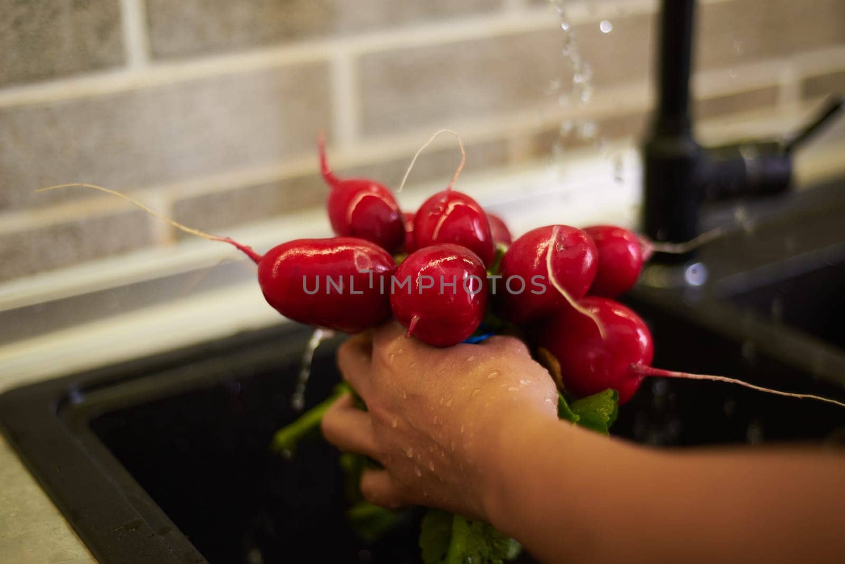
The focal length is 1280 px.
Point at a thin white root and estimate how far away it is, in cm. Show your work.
Position in the image: (159, 216)
Edge pixels: (37, 189), (260, 256)
Size in the image = √((260 - 37)² + (256 - 189)²) = 233 px
True size ≈ 10.6 cm
Depth = focal length × true size / size in the image = 1280 × 10.6 / 233 = 58.2 cm
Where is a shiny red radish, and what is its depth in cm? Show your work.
Position in the image: (310, 269)
Edge pixels: (46, 187), (388, 301)
Size in the image = √((388 - 46)² + (301 - 187)²) = 360 px
True size ≈ 15.6 cm
Depth = focal length × true size / size in the image = 1280 × 15.6 / 360 = 55.5 cm
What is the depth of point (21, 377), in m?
0.72
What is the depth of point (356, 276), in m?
0.55
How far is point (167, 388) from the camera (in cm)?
71.1
